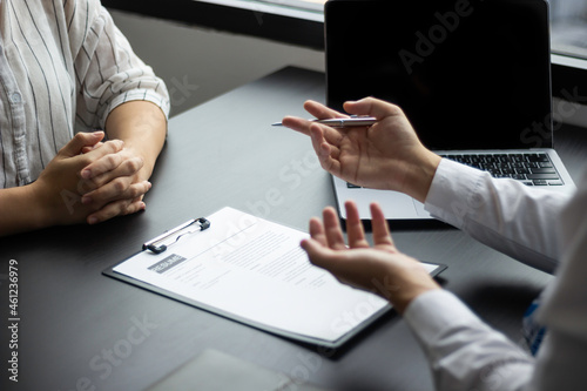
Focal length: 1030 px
Operator: how far away is the laptop keyboard located at x=511, y=167 from the camera in this shot
Robot: 1.33 m
Operator: How far is the silver pen located at x=343, y=122 from me, looking through this camera?
Robot: 1.26 m
Operator: Which one is more in the foreground, the spot at x=263, y=164 or the clipboard located at x=254, y=277?
Robot: the clipboard located at x=254, y=277
